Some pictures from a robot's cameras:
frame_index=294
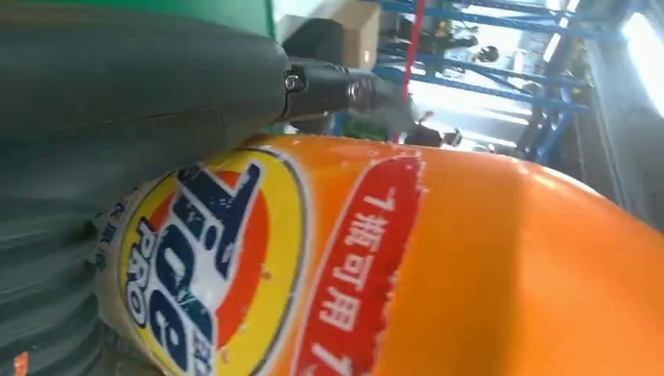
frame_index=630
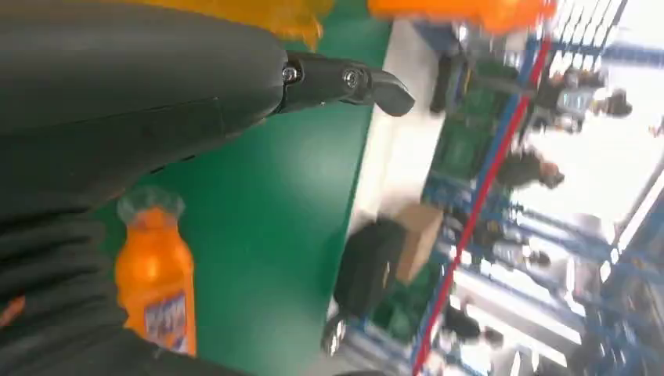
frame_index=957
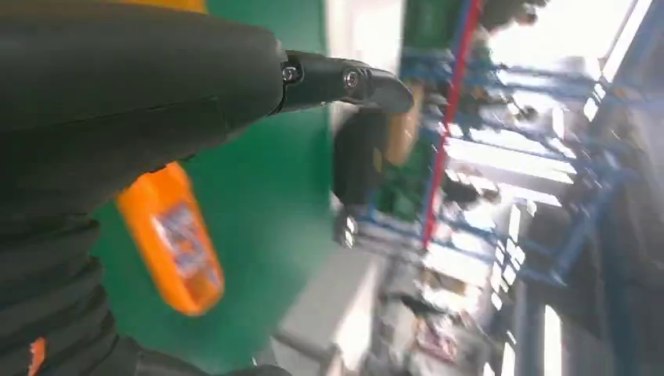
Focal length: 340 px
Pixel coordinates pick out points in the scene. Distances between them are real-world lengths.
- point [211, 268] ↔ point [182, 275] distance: 5.5 centimeters
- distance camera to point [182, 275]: 44.4 centimeters
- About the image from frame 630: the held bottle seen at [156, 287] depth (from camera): 39.1 centimeters
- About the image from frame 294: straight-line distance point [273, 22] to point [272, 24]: 0.6 centimeters
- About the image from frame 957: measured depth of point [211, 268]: 49.4 centimeters
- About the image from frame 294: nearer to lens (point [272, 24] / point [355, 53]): point [272, 24]
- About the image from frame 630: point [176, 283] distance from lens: 40.8 centimeters
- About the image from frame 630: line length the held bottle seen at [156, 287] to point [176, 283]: 2.3 centimeters
